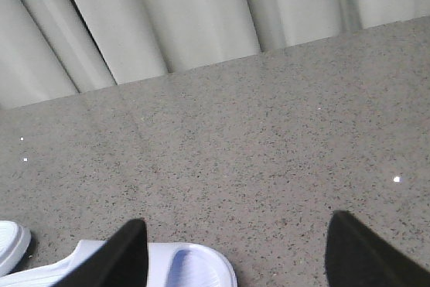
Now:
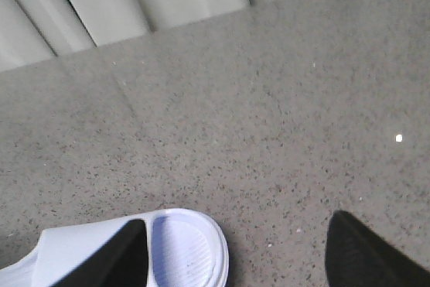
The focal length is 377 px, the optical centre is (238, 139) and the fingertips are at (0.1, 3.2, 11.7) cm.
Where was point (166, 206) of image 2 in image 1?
[179, 235]
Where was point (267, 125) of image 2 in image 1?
[274, 163]
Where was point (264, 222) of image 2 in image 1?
[269, 253]
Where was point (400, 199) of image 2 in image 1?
[396, 236]
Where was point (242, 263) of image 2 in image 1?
out of view
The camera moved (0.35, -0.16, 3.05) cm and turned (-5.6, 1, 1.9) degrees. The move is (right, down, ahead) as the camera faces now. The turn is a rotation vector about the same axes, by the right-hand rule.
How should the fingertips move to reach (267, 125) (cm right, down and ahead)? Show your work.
In image 1: (274, 163)
Lens distortion: small
Corrected for the turn = (274, 163) rotated by (5.6, -1, -1.9) degrees = (267, 125)
Shift in x = 267 - 267 = 0 px, too small to triangulate
Depth by eye ≈ 37.8 cm
Right of the camera = (x - centre x) · depth / focal length = (267 - 238) · 37.8 / 377 = 2.9 cm
Down from the camera = (y - centre y) · depth / focal length = (125 - 139) · 37.8 / 377 = -1.4 cm
Offset = (right, down, depth) - fingertips = (2.9, -1.4, 37.8) - (0.1, 3.2, 11.7) = (2.8, -4.6, 26.1) cm
If I closed now, would that point be between the fingertips? no
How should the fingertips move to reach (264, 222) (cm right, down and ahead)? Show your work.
In image 1: (269, 253)
Lens distortion: small
Corrected for the turn = (269, 253) rotated by (5.6, -1, -1.9) degrees = (265, 213)
Shift in y = 213 - 222 = -9 px, too small to triangulate
Depth by eye ≈ 29.9 cm
Right of the camera = (x - centre x) · depth / focal length = (264 - 238) · 29.9 / 377 = 2.1 cm
Down from the camera = (y - centre y) · depth / focal length = (222 - 139) · 29.9 / 377 = 6.6 cm
Offset = (right, down, depth) - fingertips = (2.1, 6.6, 29.9) - (0.1, 3.2, 11.7) = (2.0, 3.4, 18.2) cm
If I closed now, would that point be between the fingertips? no
